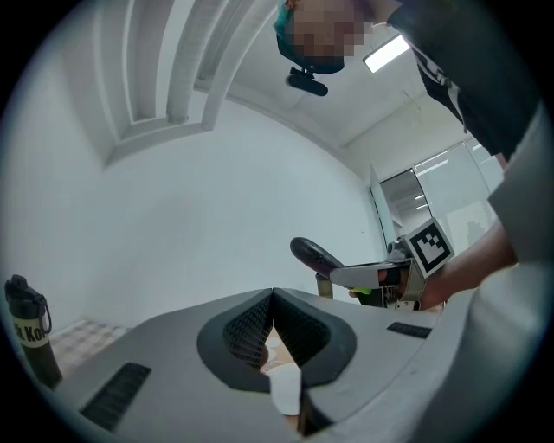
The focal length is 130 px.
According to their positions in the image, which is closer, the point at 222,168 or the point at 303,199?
the point at 222,168

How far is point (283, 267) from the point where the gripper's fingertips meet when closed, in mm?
648

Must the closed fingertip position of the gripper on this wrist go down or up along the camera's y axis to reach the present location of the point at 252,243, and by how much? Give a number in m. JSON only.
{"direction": "down", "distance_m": 0.062}

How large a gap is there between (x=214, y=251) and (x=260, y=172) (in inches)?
22.43

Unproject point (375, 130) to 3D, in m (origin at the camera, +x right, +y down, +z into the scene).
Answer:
(1.751, -1.639, 1.729)

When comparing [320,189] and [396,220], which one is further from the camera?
[396,220]

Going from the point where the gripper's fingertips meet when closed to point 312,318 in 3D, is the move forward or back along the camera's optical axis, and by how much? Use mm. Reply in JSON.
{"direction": "back", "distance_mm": 53}

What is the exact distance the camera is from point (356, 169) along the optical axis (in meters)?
2.129

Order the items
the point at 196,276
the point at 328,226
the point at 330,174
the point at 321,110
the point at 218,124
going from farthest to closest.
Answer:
the point at 321,110, the point at 330,174, the point at 328,226, the point at 218,124, the point at 196,276

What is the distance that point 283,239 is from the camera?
778 millimetres

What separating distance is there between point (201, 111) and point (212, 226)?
89.6 cm

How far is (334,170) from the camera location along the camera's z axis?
4.892 ft

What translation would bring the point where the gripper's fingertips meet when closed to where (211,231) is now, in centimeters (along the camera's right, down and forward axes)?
(-31.7, -0.6, 46.4)

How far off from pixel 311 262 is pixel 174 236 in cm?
56.5

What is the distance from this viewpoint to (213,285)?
1.659ft

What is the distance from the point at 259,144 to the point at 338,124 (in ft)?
6.363

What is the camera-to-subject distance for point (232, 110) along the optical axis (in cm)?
88.8

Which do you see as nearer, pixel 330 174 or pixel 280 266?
pixel 280 266

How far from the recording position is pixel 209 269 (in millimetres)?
520

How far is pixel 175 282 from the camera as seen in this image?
427 mm

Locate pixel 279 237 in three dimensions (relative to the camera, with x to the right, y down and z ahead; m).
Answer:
(0.010, 0.096, 0.765)

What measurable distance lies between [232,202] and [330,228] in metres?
0.810

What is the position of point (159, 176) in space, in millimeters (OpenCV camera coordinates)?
(-579, -223, 494)

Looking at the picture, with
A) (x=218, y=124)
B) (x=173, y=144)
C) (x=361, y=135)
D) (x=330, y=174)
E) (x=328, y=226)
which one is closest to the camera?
(x=173, y=144)

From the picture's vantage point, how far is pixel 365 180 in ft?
6.752

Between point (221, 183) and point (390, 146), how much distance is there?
258.3cm

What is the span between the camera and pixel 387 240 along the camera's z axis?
1.741 meters
